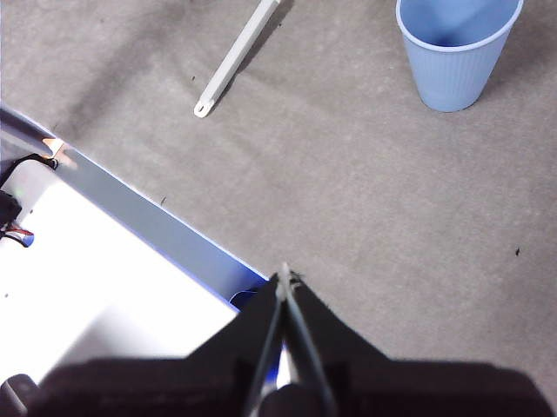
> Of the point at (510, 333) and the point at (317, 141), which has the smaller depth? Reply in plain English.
That's the point at (510, 333).
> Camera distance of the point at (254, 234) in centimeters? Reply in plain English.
The depth is 40.0 cm.
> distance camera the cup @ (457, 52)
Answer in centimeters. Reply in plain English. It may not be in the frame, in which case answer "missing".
Approximately 27.0 cm.
